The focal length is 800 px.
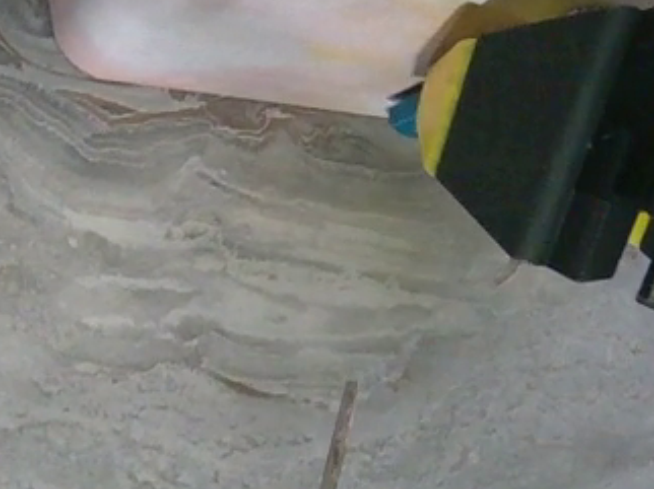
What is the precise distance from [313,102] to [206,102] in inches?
1.38

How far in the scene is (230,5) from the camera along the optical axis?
0.178 metres

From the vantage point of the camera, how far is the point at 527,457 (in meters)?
0.285

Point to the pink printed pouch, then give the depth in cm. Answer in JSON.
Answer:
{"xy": [232, 1], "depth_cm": 17.6}

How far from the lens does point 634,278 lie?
0.379 meters

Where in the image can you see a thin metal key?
(330, 465)

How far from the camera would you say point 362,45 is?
0.673 ft

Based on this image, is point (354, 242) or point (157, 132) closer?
point (157, 132)

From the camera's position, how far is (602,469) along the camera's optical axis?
31.5 centimetres

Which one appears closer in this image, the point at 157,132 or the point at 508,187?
the point at 508,187

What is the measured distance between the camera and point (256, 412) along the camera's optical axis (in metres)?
0.209

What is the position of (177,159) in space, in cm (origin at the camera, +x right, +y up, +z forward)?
(-4.1, 2.3, 21.5)

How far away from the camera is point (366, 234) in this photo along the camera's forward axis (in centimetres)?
25.9

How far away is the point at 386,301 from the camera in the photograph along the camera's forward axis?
0.257 m

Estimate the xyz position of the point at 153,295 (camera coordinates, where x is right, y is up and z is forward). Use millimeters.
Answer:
(-44, -13, 197)

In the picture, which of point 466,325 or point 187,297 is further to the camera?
point 466,325

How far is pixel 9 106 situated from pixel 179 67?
44mm

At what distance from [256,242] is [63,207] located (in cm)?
5.9
